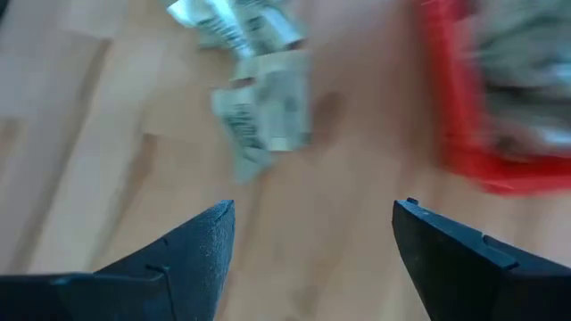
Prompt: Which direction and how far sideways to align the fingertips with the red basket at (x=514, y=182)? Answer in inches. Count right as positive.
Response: 3.6

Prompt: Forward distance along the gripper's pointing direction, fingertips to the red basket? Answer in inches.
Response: 0.9

